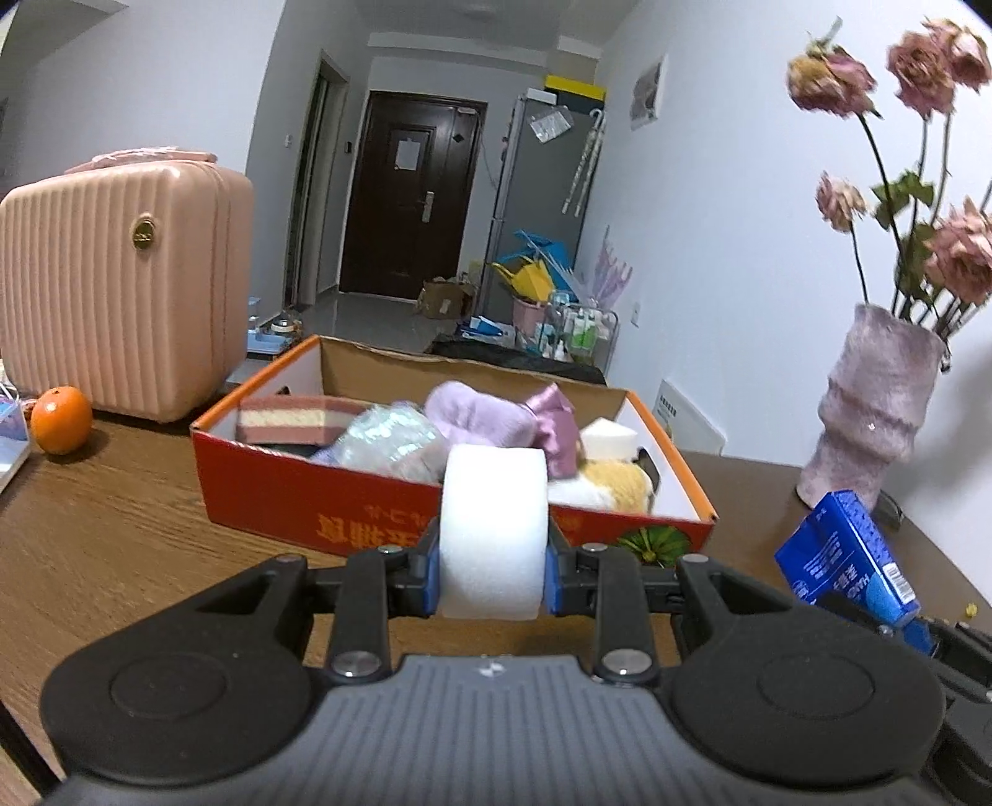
Query: Which side of the white foam roll, left or right in the image, would need padding to protect it from a sideways knock against the tissue pack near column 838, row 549?
Result: right
Query: Want the tissue pack farther from the image centre? Push it from which side, right or left?
Result: left
Query: Sorting the image centre and the pink ribbed suitcase near column 125, row 256 by x ascending, which comes first, the object or the centre?
Result: the object
Query: Would the pink ribbed suitcase near column 125, row 256 appear on the right or left if this photo were shown mirrored?
Result: right
